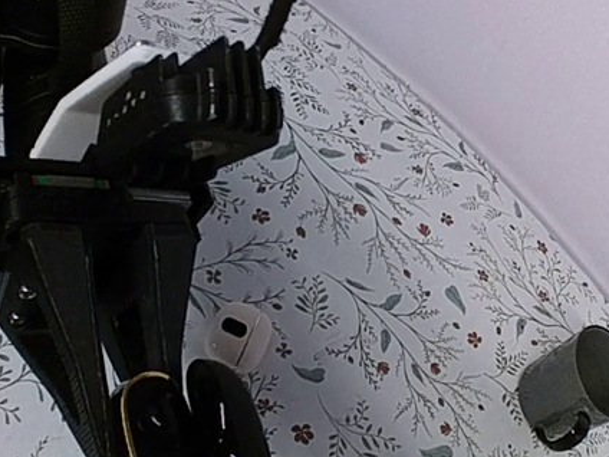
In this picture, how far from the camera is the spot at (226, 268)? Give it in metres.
approx. 0.406 m

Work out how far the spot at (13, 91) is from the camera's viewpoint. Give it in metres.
approx. 0.193 m

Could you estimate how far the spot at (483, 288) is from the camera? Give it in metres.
approx. 0.488 m

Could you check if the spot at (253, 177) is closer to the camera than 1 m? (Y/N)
Y

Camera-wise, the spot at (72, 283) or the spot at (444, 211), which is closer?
the spot at (72, 283)

